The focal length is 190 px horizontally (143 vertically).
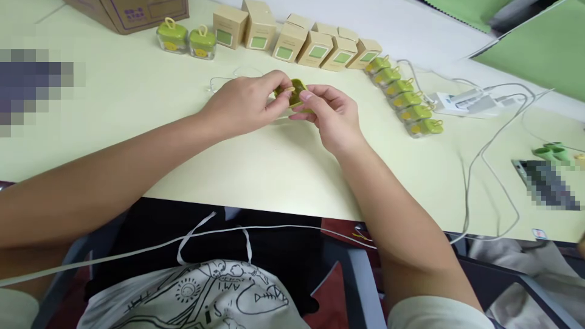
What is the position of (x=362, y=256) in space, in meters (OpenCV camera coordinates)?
(0.139, 0.246, 0.459)

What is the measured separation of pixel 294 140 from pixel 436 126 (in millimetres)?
312

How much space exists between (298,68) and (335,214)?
395 mm

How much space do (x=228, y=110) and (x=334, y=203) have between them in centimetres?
24.7

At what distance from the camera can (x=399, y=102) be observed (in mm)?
450

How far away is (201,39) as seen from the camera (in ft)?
0.935

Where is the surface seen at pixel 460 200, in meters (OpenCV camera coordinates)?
(0.333, 0.089, 0.450)

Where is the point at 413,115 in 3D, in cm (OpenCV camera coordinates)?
(25.8, -14.5, 43.9)

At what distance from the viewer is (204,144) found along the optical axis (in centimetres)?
21.9

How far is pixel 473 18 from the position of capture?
18.42 inches

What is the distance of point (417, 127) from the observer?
1.441ft

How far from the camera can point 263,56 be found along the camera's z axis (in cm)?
37.6

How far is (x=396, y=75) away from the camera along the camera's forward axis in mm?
452

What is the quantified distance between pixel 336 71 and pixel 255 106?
13.46 inches

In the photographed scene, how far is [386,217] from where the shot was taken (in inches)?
11.44

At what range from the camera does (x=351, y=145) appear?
261mm
